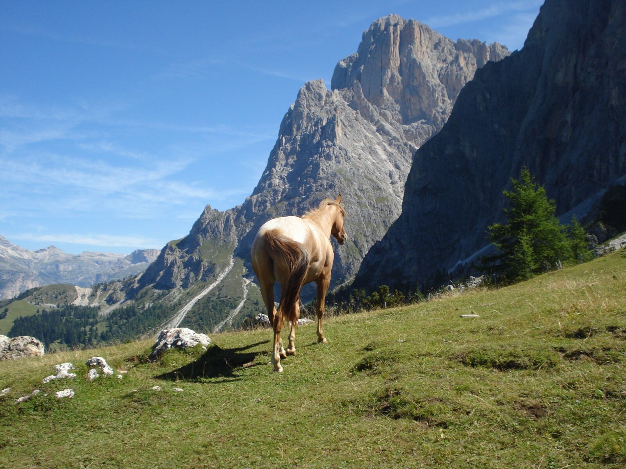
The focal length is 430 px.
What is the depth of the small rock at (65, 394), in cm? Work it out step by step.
Opposite edges: (54, 394), (74, 392)
Physical size: about 36.4 cm
Apparent size = sqrt((74 - 54)^2 + (394 - 392)^2) = 20 px
Depth = focal length * physical size / apparent size = 430 * 36.4 / 20 = 782.6 cm
